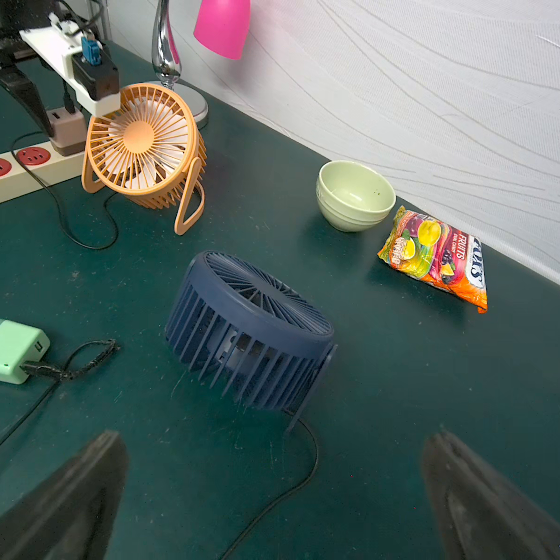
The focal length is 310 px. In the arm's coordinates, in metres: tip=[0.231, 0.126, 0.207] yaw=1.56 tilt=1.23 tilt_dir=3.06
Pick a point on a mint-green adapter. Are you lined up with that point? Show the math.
Mint-green adapter: at (2, 349)
Spot straight below the gripper: (219, 537)
Error right in the picture ≈ -0.194 m
Error up in the picture ≈ 0.106 m
Picture right, in the arm's axes = (cos(yaw), sin(yaw)) = (cos(1.56), sin(1.56)) = (0.011, 1.000)
Picture up, in the arm's axes = (-sin(yaw), cos(yaw)) = (-1.000, 0.011)
Move = error right × picture right + error up × picture up = -0.194 × (0.011, 1.000) + 0.106 × (-1.000, 0.011) = (-0.108, -0.193) m
Target = tip + move = (0.231, 0.126) + (-0.108, -0.193) = (0.123, -0.067) m
Distance to move = √((-0.108)² + (-0.193)²) = 0.221 m
Lined up (within 0.02 m)? 0.221 ≥ 0.02, so no
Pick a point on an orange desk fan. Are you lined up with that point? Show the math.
Orange desk fan: at (143, 141)
Spot straight below the gripper: (219, 537)
Error right in the picture ≈ -0.139 m
Error up in the picture ≈ 0.334 m
Picture right, in the arm's axes = (cos(yaw), sin(yaw)) = (cos(1.56), sin(1.56)) = (0.011, 1.000)
Picture up, in the arm's axes = (-sin(yaw), cos(yaw)) = (-1.000, 0.011)
Move = error right × picture right + error up × picture up = -0.139 × (0.011, 1.000) + 0.334 × (-1.000, 0.011) = (-0.336, -0.135) m
Target = tip + move = (0.231, 0.126) + (-0.336, -0.135) = (-0.105, -0.009) m
Distance to move = √((-0.336)² + (-0.135)²) = 0.362 m
Lined up (within 0.02 m)? 0.362 ≥ 0.02, so no
